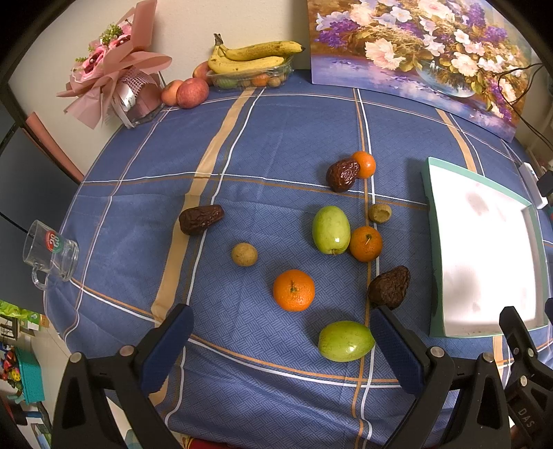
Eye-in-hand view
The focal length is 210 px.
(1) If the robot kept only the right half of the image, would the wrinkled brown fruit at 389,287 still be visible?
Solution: Yes.
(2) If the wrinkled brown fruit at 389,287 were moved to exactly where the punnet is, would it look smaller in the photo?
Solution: Yes.
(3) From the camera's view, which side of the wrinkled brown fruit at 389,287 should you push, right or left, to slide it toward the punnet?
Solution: Right.
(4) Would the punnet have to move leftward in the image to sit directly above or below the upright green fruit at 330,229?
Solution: No.
